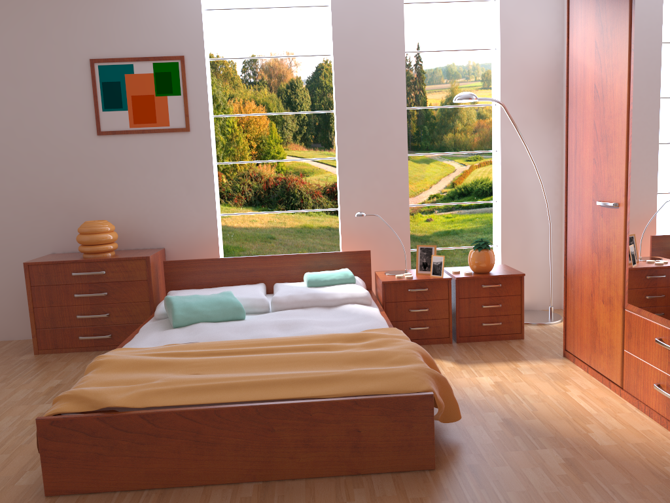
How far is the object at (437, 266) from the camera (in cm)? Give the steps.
Endpoints: (438, 255), (436, 277)
Real size ≈ 13.5 cm
Size in the image = √((438 − 436)² + (277 − 255)²) = 22 px
Focal length ≈ 580 px
Distance = focal length × real size / size in the image = 580 × 13.5 / 22 = 355.9 cm
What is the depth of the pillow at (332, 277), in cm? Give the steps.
Endpoints: (304, 281), (354, 276)
Real size ≈ 33.5 cm
Size in the image = √((354 − 304)² + (281 − 276)²) = 50 px
Distance = focal length × real size / size in the image = 580 × 33.5 / 50 = 388.6 cm
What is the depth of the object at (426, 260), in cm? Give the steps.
Endpoints: (426, 245), (426, 274)
Real size ≈ 19.2 cm
Size in the image = 274 − 245 = 29 px
Distance = focal length × real size / size in the image = 580 × 19.2 / 29 = 384.0 cm
